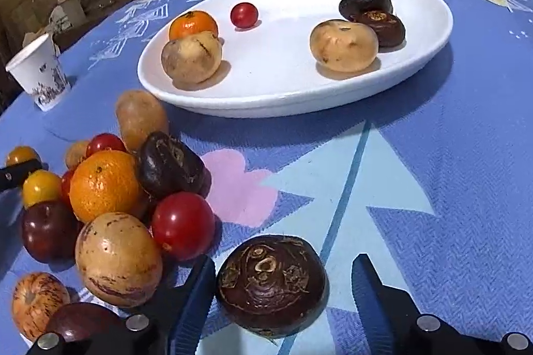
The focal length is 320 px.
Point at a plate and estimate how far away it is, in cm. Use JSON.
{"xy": [267, 75], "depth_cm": 22.4}
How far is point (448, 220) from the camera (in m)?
0.132
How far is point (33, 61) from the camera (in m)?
0.272
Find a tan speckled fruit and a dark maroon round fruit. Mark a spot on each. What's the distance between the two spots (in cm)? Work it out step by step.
Tan speckled fruit: at (117, 254), depth ≈ 11.6 cm
Dark maroon round fruit: at (272, 280), depth ≈ 11.0 cm
Offset in the image plane ≈ 6.5 cm
Depth offset = 11.6 - 11.0 = 0.6 cm
Total distance = √(offset in the image plane² + depth offset²) = √(6.5² + 0.6²) = 6.5 cm
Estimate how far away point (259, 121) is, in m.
0.202
